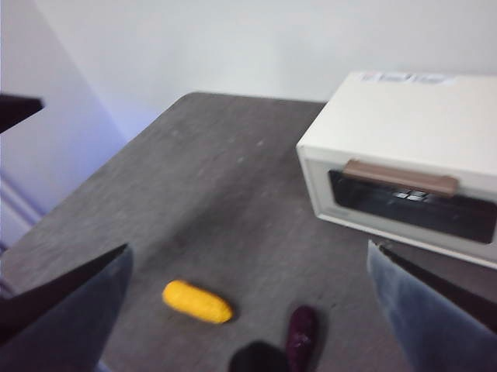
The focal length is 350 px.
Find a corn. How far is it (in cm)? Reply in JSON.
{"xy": [187, 298], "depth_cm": 57.3}
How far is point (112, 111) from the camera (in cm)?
156.8
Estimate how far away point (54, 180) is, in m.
1.50
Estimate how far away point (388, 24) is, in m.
0.70
